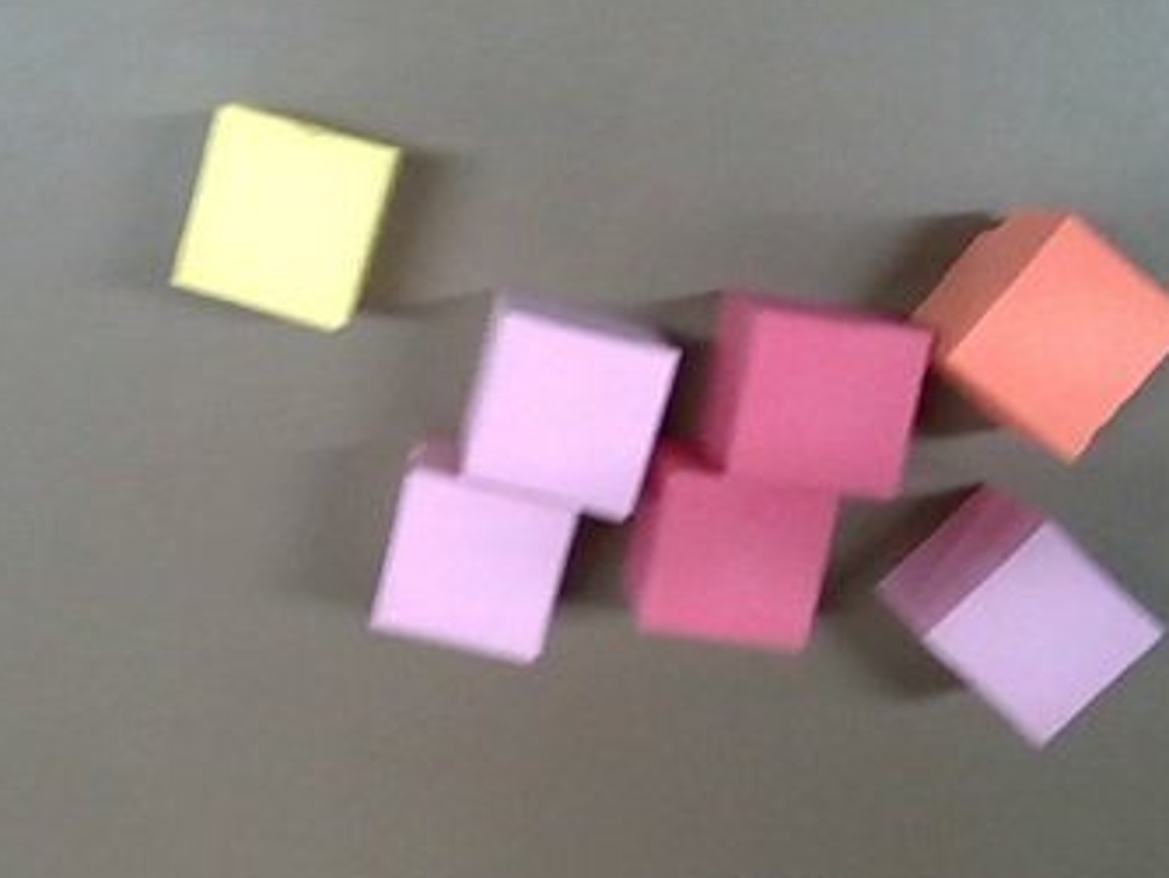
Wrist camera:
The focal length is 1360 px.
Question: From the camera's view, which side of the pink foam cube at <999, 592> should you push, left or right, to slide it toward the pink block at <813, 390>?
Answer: right

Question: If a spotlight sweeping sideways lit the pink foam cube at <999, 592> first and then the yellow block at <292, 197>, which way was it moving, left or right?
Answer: left

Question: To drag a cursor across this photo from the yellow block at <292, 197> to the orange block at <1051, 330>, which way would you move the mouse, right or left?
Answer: right

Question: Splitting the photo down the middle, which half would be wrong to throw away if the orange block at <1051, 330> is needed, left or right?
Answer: right

